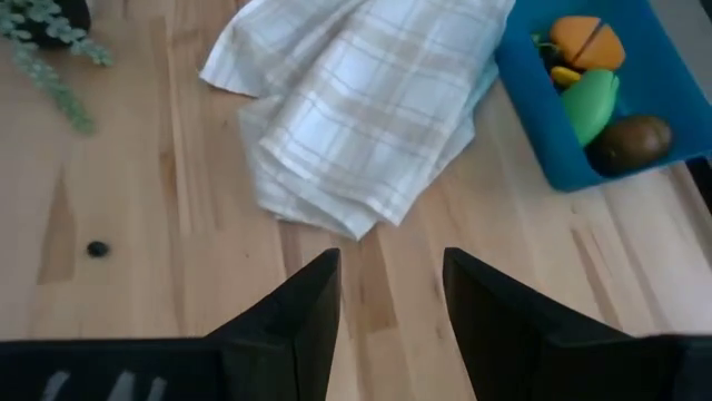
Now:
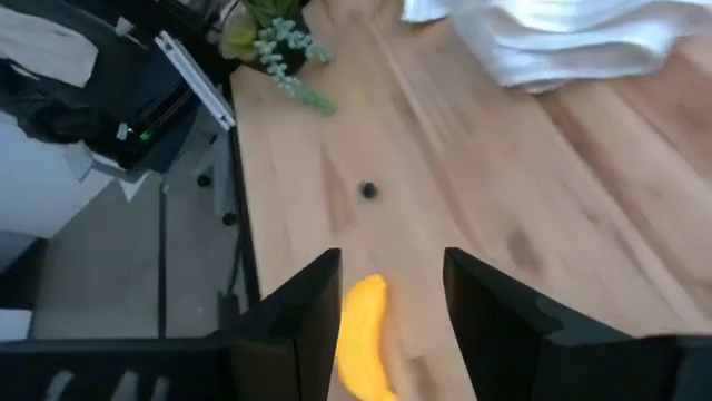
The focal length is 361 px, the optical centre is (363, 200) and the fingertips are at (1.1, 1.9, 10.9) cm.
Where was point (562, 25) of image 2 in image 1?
[316, 176]
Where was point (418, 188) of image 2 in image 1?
[151, 265]
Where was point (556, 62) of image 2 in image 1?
[299, 206]
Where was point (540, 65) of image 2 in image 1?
[288, 201]
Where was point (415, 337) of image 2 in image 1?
out of view
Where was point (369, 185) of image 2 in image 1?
[100, 244]
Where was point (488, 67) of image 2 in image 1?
[252, 181]
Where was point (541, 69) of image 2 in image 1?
[287, 205]
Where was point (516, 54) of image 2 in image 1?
[273, 183]
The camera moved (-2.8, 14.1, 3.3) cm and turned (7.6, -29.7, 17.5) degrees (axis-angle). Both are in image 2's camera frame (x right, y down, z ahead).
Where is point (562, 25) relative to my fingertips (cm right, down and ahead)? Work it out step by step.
Same point in image 1: (316, 176)
Lens distortion: small
Without the rotation = (316, 176) rotated by (-7.6, 29.7, -17.5) degrees = (510, 210)
Shift in y = 210 - 25 = 185 px
Pixels from centre = 210 - 200 = 10 px
Depth = (focal length × move down - pixels from centre × move ahead) / shift = (361 × 14.1 - 10 × 3.3) / 185 = (5090.1 - 33) / 185 = 5057.1 / 185 = 27.3 cm
Right of the camera ≈ 15.2 cm
Down from the camera ≈ -13.5 cm
Offset = (right, down, depth) - fingertips = (15.2, -13.5, 27.3) - (1.1, 1.9, 10.9) = (14.1, -15.4, 16.4) cm
Would the fingertips close on that exact spot? no
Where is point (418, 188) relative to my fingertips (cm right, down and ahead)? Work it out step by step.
Same point in image 1: (151, 265)
Lens distortion: small
Without the rotation = (151, 265) rotated by (-7.6, 29.7, -17.5) degrees = (385, 333)
Shift in y = 333 - 188 = 145 px
Pixels from centre = 333 - 200 = 133 px
Depth = (focal length × move down - pixels from centre × move ahead) / shift = (361 × 14.1 - 133 × 3.3) / 145 = (5090.1 - 438.9) / 145 = 4651.2 / 145 = 32.1 cm
Right of the camera = (x - centre x) × depth / focal length = (418 - 363) × 32.1 / 361 = 4.9 cm
Down from the camera = (y - centre y) × depth / focal length = (188 - 200) × 32.1 / 361 = -1.1 cm
Offset = (right, down, depth) - fingertips = (4.9, -1.1, 32.1) - (1.1, 1.9, 10.9) = (3.8, -3.0, 21.2) cm
Would the fingertips close on that exact spot? no
